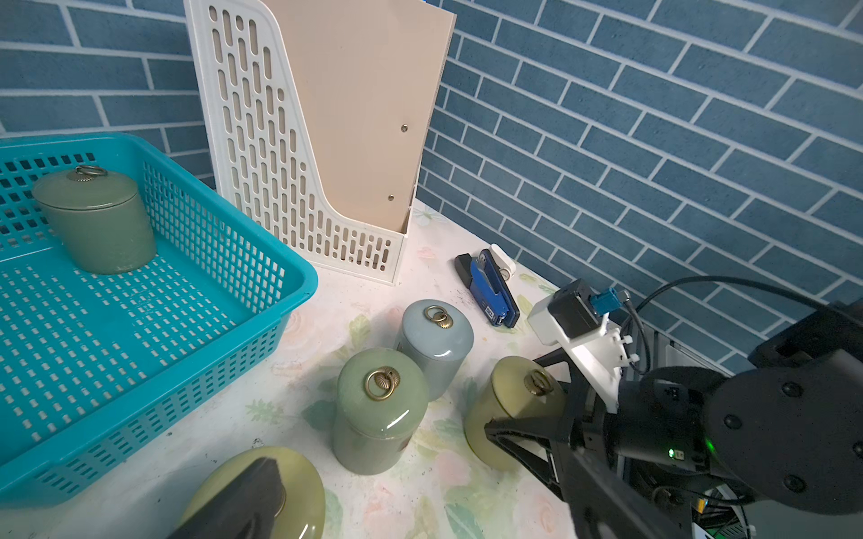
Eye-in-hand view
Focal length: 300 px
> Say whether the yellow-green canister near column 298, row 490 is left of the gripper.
yes
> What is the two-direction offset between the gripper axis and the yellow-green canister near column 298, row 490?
left by 7.6 centimetres, down by 10.1 centimetres
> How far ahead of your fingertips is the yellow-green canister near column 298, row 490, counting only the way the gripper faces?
5.1 centimetres
